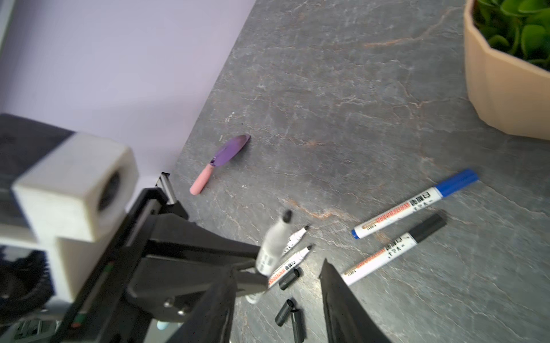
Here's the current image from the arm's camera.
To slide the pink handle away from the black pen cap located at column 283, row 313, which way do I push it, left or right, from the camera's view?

Left

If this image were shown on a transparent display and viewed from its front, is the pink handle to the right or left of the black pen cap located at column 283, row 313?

Left

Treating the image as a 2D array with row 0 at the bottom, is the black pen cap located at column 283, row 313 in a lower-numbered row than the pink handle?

Yes

